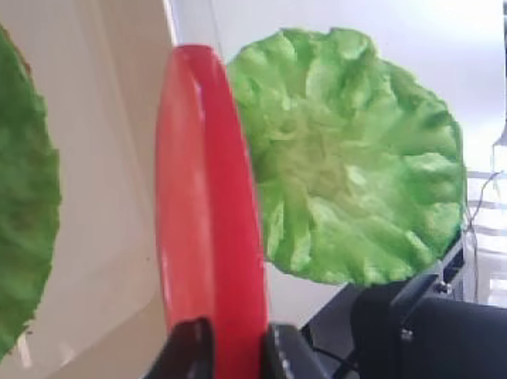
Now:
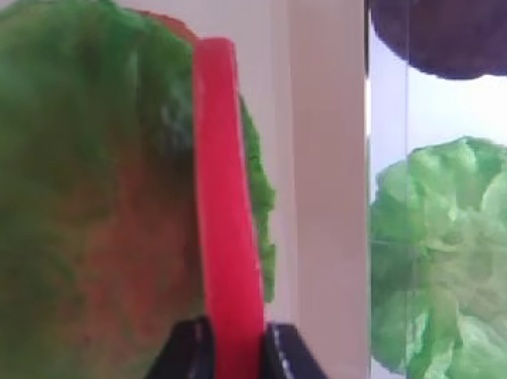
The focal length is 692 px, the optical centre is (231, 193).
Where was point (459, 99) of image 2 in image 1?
[307, 0]
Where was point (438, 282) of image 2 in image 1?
[285, 170]
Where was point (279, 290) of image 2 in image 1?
[122, 195]
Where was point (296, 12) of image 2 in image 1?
out of view
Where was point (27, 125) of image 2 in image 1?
out of view
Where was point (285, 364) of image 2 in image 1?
on the gripper
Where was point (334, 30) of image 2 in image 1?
out of view
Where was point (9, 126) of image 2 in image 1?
out of view
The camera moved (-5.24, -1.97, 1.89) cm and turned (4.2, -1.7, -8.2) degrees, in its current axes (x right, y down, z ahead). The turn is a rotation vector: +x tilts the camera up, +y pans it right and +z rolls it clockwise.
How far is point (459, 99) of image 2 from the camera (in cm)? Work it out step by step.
Same point in image 1: (307, 0)
Lens distortion: small
Corrected for the turn = (307, 0) rotated by (-4.2, 1.7, 8.2) degrees = (349, 67)
Parallax in x = 349 - 459 = -110 px
Pixels from centre = 349 - 231 = 118 px
Depth = (focal length * move right - pixels from centre * move ahead) / parallax = (692 * (-5.24) - 118 * 1.89) / (-110) = (-3626.08 - 223.02) / (-110) = -3849.1 / (-110) = 35.0 cm
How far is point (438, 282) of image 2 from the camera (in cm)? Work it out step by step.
Same point in image 1: (285, 170)
Lens distortion: small
Corrected for the turn = (285, 170) rotated by (-4.2, 1.7, 8.2) degrees = (305, 230)
Parallax in x = 305 - 438 = -133 px
Pixels from centre = 305 - 231 = 74 px
Depth = (focal length * move right - pixels from centre * move ahead) / parallax = (692 * (-5.24) - 74 * 1.89) / (-133) = (-3626.08 - 139.86) / (-133) = -3765.94 / (-133) = 28.3 cm
